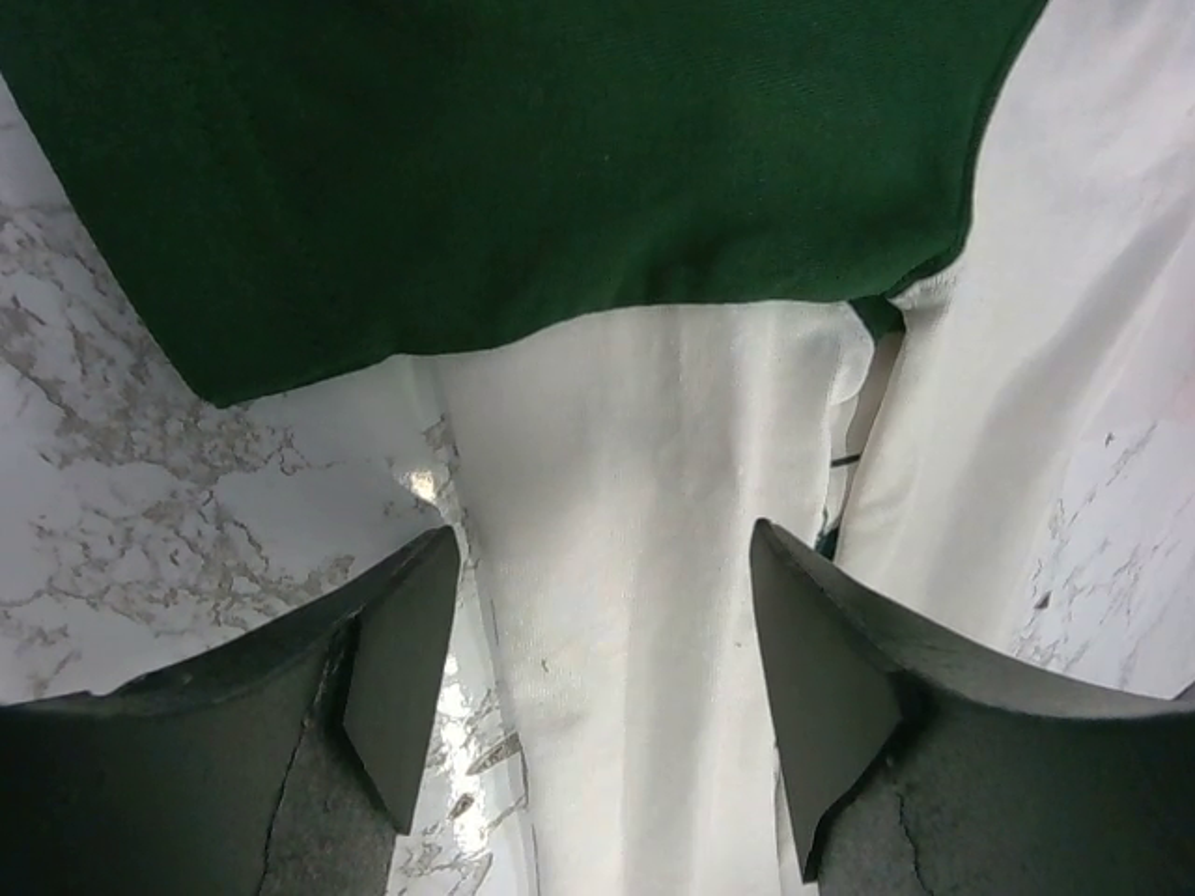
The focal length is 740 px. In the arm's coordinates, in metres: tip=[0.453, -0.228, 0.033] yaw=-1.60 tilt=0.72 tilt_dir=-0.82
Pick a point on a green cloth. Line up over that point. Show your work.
Green cloth: at (325, 187)
Spot straight below the gripper: (564, 513)
Error right in the picture ≈ -0.042 m
Error up in the picture ≈ 0.069 m
Picture right, in the arm's axes = (cos(yaw), sin(yaw)) = (cos(-1.60), sin(-1.60)) = (-0.029, -1.000)
Picture up, in the arm's axes = (-sin(yaw), cos(yaw)) = (1.000, -0.029)
Move = error right × picture right + error up × picture up = -0.042 × (-0.029, -1.000) + 0.069 × (1.000, -0.029) = (0.070, 0.040) m
Target = tip + move = (0.453, -0.228) + (0.070, 0.040) = (0.523, -0.188) m
Length of the move = √(0.070² + 0.040²) = 0.081 m
Lined up before the move (within 0.02 m)? 0.081 ≥ 0.02, so no
